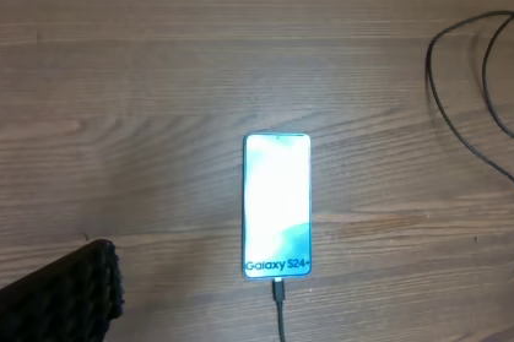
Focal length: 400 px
| L/R of the phone seen at column 277, row 152 w.r.t. gripper | left |
| the phone seen at column 277, row 152 ahead of fingertips along the gripper's pointing direction | 13 inches |
